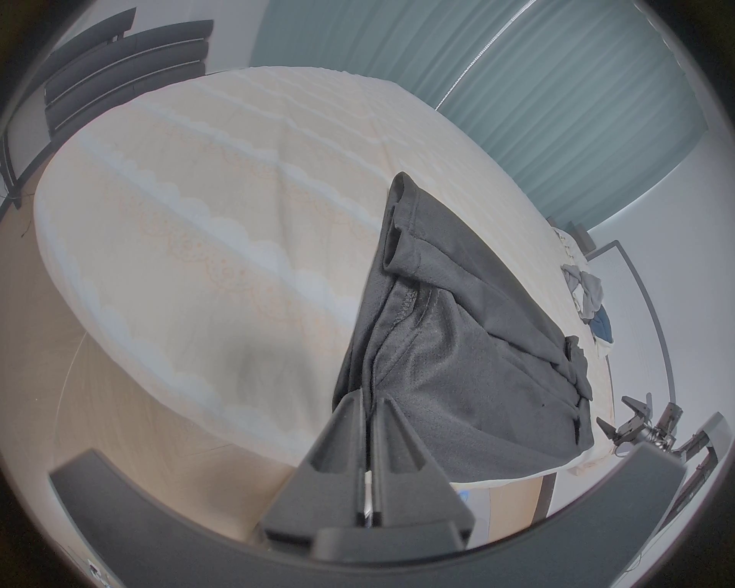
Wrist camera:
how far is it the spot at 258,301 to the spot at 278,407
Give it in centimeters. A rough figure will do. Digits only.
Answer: 5
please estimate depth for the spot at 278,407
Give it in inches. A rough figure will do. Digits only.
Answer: 3
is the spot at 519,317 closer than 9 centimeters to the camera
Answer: no
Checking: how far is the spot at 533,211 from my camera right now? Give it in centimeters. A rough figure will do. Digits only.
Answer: 82
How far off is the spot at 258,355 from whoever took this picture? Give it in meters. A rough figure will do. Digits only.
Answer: 0.08
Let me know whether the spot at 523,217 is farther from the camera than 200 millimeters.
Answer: yes
